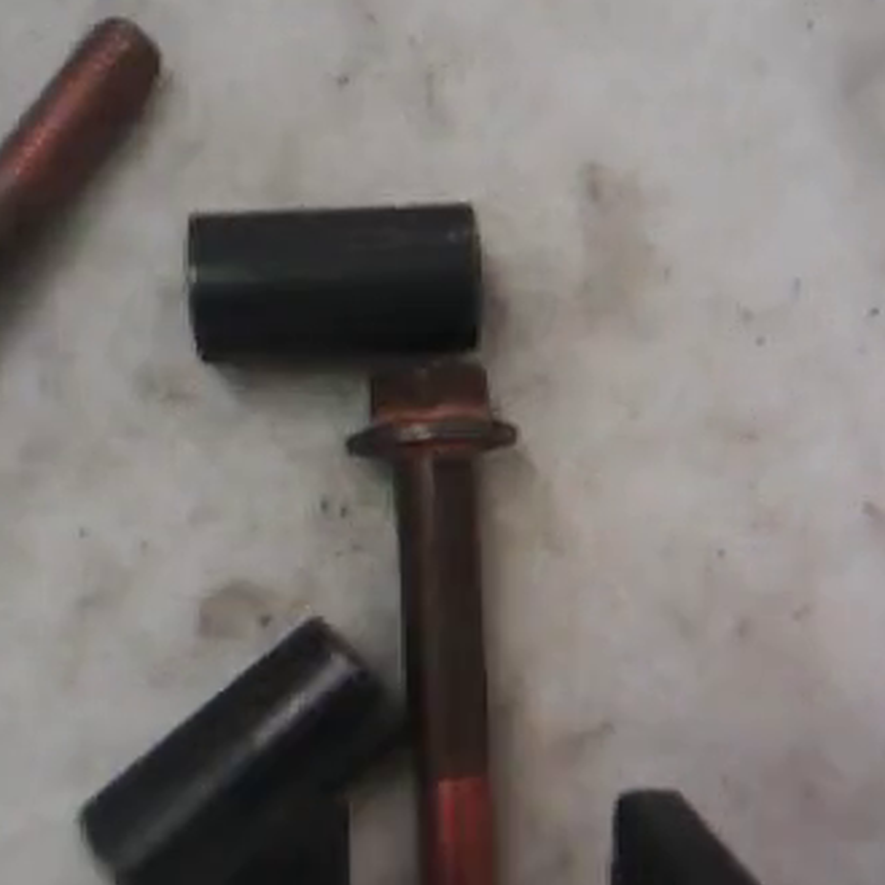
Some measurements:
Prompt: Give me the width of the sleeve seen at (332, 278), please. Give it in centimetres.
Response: 1.7 centimetres

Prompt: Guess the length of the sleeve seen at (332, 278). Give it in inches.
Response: 1.3 inches

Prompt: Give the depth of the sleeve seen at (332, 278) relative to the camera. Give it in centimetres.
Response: 15.2 centimetres

